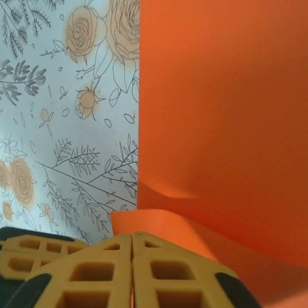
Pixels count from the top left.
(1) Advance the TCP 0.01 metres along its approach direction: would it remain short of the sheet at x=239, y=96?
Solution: yep
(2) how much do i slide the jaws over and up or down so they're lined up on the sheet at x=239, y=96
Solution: 0.039 metres to the right, then 0.050 metres up
